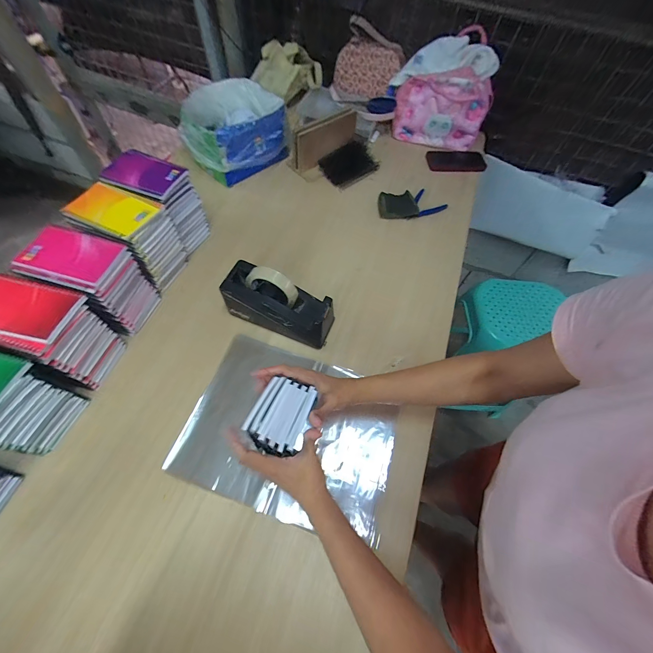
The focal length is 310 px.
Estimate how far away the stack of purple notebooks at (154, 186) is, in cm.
61.6
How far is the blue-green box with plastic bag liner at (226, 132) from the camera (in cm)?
78.1
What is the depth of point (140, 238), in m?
0.518
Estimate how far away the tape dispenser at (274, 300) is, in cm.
56.1
